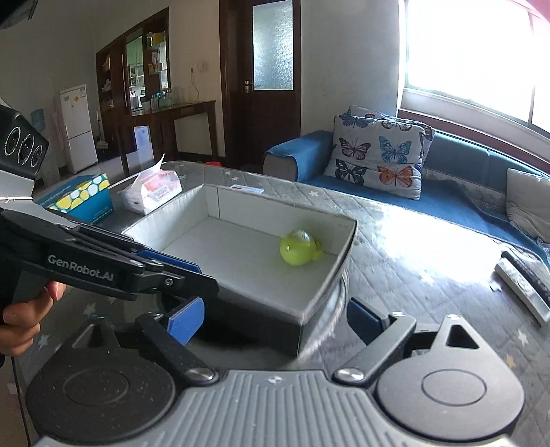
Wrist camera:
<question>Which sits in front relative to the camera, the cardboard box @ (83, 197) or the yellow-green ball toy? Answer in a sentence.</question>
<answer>Depth-wise, of the cardboard box @ (83, 197) and the yellow-green ball toy, the nearer is the yellow-green ball toy.</answer>
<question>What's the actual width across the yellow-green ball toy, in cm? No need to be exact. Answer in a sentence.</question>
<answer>To fit around the yellow-green ball toy, the fingers should spread 5 centimetres.</answer>
